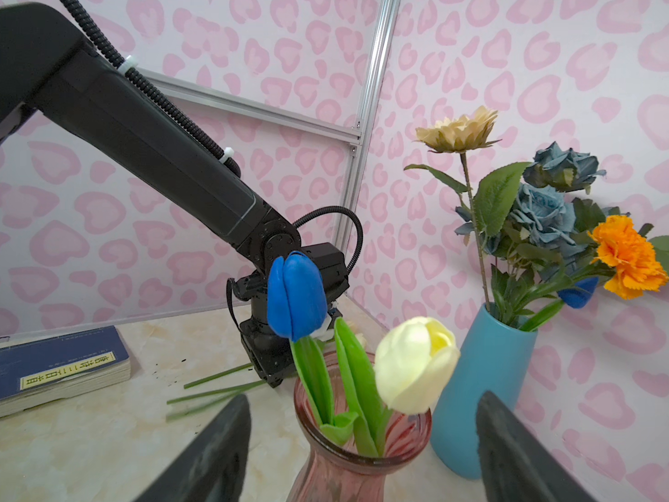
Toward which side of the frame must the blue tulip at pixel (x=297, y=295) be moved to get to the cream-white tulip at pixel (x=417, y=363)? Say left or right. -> right
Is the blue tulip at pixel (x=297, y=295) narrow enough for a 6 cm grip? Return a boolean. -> true
